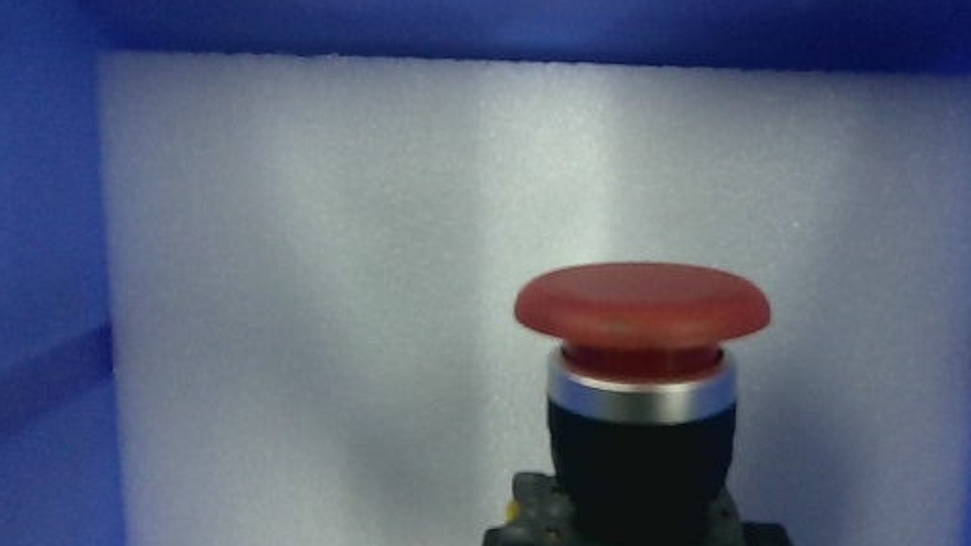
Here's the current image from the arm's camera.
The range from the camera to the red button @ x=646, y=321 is 5.4 in.
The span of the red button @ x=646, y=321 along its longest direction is 1.7 in.
